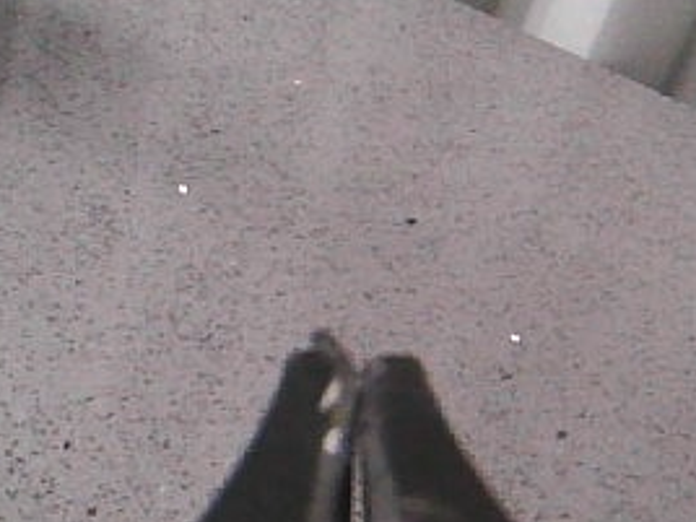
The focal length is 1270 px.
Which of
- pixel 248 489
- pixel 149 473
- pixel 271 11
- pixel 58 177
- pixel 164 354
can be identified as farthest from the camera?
pixel 271 11

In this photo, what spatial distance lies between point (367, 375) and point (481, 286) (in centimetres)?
44.7

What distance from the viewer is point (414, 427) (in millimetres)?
99

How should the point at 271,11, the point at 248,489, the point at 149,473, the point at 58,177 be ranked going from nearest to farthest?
the point at 248,489
the point at 149,473
the point at 58,177
the point at 271,11

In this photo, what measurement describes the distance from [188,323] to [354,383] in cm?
38.9

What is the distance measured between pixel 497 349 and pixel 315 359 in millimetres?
422

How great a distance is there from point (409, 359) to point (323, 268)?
0.42 metres

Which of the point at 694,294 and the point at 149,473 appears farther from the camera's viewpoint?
the point at 694,294

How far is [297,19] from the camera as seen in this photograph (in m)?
0.68

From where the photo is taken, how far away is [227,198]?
0.55 metres

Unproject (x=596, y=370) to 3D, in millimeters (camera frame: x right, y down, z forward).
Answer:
(102, 44, 532)

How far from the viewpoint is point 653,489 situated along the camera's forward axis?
0.49 metres

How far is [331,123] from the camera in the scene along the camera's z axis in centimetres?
61.4

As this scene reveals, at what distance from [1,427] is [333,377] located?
35.1 cm

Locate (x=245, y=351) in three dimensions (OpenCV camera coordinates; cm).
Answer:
(-3.9, 3.4, 49.1)

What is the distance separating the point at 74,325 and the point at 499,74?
30.5cm

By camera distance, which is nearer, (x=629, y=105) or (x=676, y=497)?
(x=676, y=497)

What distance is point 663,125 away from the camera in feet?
2.26

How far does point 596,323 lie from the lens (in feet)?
1.82

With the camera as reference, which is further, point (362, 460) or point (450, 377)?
point (450, 377)

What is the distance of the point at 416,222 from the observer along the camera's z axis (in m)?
0.57

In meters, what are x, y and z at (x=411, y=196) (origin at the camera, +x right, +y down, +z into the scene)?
(0.029, -0.030, 0.587)

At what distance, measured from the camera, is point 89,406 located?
45.4 cm
